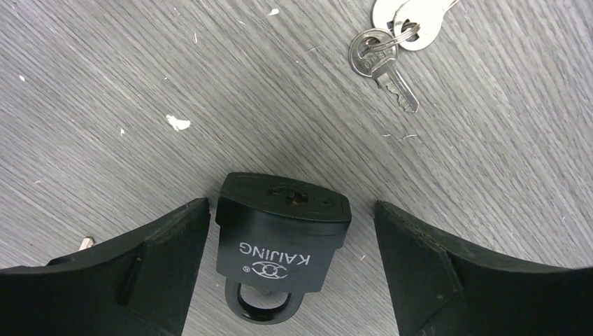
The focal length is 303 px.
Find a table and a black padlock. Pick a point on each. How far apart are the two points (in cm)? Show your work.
Table: at (140, 84), depth ≈ 13.0 cm
Black padlock: at (280, 245), depth ≈ 12.0 cm
Offset in the image plane ≈ 9.0 cm
Depth offset = 13.0 − 12.0 = 1.0 cm
Total distance = √(offset in the image plane² + depth offset²) = √(9.0² + 1.0²) = 9.1 cm
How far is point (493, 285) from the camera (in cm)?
6.1
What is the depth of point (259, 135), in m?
0.138
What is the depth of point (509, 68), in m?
0.123
